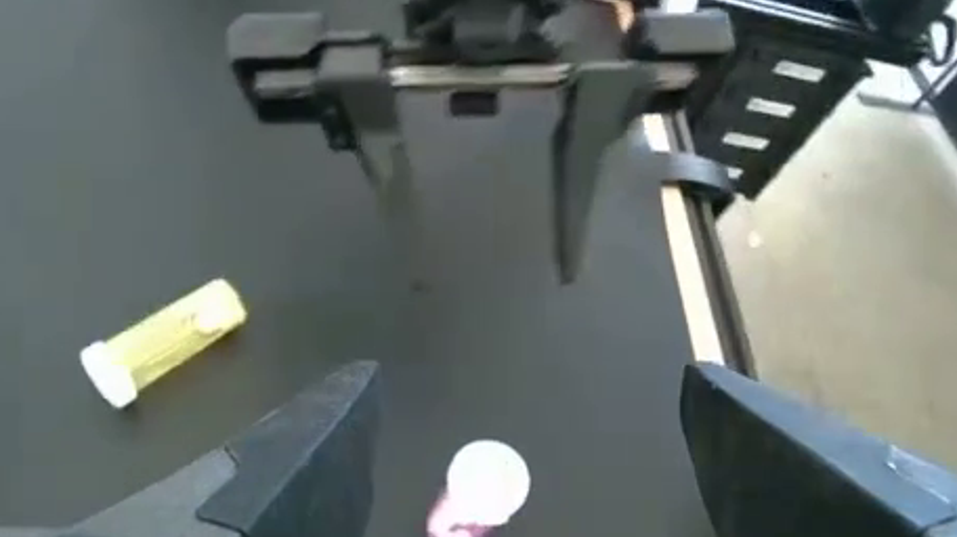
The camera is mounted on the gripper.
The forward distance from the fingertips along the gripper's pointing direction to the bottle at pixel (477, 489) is 9.2 cm.
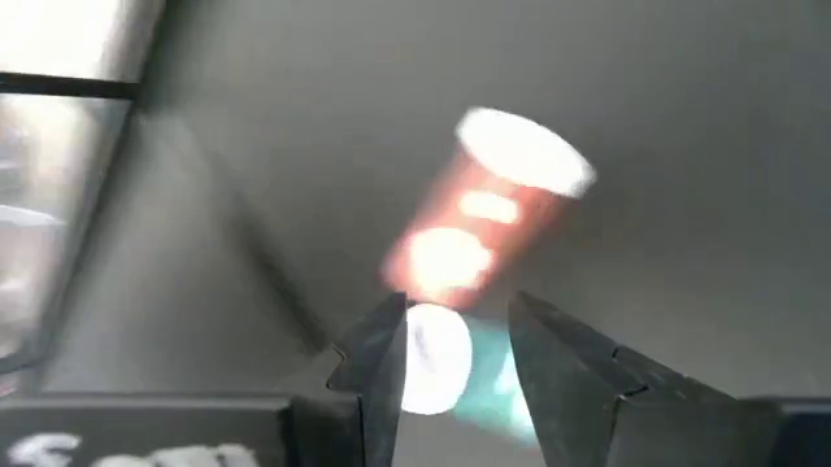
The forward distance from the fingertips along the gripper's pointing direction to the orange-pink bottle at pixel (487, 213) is 3.5 cm.
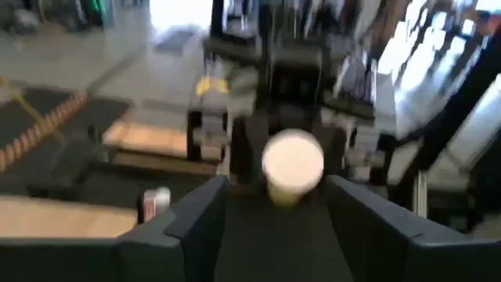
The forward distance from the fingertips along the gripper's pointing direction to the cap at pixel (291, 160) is 0.6 cm.
